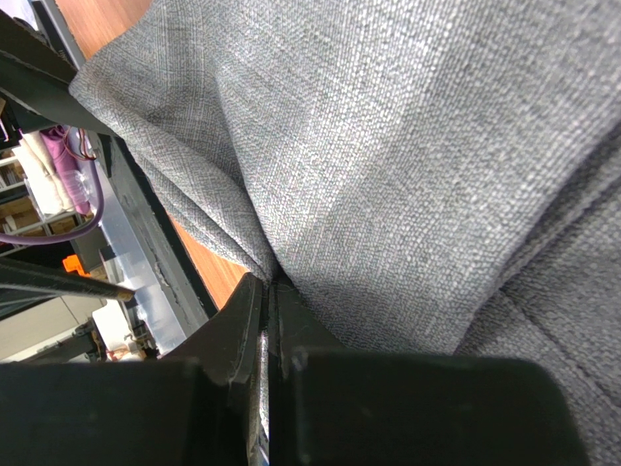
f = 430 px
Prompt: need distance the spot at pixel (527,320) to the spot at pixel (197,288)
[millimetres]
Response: 275 millimetres

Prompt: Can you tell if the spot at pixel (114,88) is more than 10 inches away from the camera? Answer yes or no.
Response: no

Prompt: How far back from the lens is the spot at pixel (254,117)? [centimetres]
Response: 12.1 centimetres

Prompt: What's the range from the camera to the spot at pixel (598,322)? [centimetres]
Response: 7.2 centimetres

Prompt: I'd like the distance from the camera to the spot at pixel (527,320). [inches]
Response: 3.2 inches

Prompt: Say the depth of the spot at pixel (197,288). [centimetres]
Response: 32.4 centimetres

